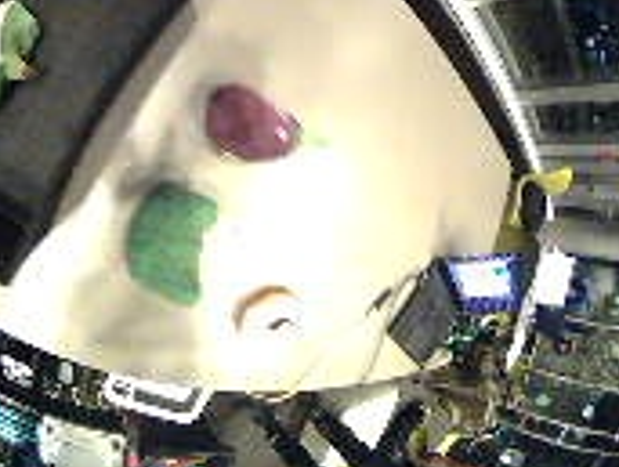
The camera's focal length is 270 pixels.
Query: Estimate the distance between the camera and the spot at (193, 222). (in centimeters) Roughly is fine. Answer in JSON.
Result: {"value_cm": 29}
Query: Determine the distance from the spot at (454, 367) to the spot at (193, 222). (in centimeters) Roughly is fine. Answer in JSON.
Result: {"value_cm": 182}
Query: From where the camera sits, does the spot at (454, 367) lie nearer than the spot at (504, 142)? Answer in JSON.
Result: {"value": true}
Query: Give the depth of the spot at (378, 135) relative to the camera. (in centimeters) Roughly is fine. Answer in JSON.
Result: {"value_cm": 53}
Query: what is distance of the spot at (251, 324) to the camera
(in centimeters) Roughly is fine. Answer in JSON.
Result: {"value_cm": 44}
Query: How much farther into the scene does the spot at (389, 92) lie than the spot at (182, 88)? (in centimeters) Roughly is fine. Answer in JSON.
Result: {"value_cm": 21}
